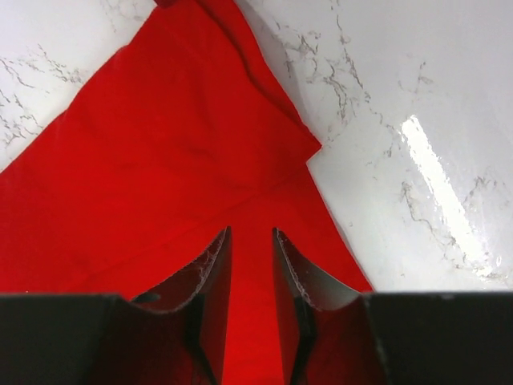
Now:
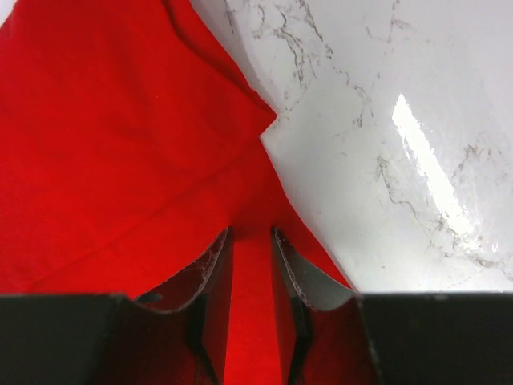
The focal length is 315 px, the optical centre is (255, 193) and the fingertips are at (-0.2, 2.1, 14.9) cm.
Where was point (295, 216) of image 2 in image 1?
[332, 228]
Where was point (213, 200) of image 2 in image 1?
[262, 212]
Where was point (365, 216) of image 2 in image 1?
[390, 231]
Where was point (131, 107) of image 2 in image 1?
[200, 131]
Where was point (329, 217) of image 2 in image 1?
[358, 230]
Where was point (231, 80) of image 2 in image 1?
[286, 115]
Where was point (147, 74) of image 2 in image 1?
[218, 106]
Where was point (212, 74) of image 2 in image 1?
[271, 109]
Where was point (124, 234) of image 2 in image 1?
[178, 237]
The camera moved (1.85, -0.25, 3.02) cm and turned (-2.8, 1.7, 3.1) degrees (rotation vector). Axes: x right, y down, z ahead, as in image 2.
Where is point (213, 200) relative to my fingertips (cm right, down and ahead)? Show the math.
Same point in image 1: (262, 212)
Lens distortion: small
Corrected for the turn = (262, 212) rotated by (2.8, -1.7, -3.1) degrees = (253, 196)
Shift in x = 253 - 213 = 40 px
Pixels from centre = 253 - 255 = -2 px
Depth = (focal length * move right - pixels from centre * move ahead) / shift = (315 * 1.85 - (-2) * 3.02) / 40 = (582.75 - (-6.04)) / 40 = 588.79 / 40 = 14.7 cm
Right of the camera = (x - centre x) * depth / focal length = (213 - 255) * 14.7 / 315 = -2.0 cm
Down from the camera = (y - centre y) * depth / focal length = (200 - 193) * 14.7 / 315 = 0.3 cm
From the fingertips = (right, down, depth) - fingertips = (-2.0, 0.3, 14.7) - (-0.2, 2.1, 14.9) = (-1.8, -1.8, -0.2) cm
Between the fingers? maybe
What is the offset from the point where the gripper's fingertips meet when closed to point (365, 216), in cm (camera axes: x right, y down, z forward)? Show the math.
Same point in image 1: (390, 231)
Lens distortion: small
Corrected for the turn = (390, 231) rotated by (2.8, -1.7, -3.1) degrees = (380, 208)
Shift in x = 380 - 365 = 15 px
Pixels from centre = 380 - 255 = 125 px
Depth = (focal length * move right - pixels from centre * move ahead) / shift = (315 * 1.85 - 125 * 3.02) / 15 = (582.75 - 377.5) / 15 = 205.25 / 15 = 13.7 cm
Right of the camera = (x - centre x) * depth / focal length = (365 - 255) * 13.7 / 315 = 4.8 cm
Down from the camera = (y - centre y) * depth / focal length = (216 - 193) * 13.7 / 315 = 1.0 cm
From the fingertips = (right, down, depth) - fingertips = (4.8, 1.0, 13.7) - (-0.2, 2.1, 14.9) = (5.0, -1.1, -1.2) cm
Between the fingers? no
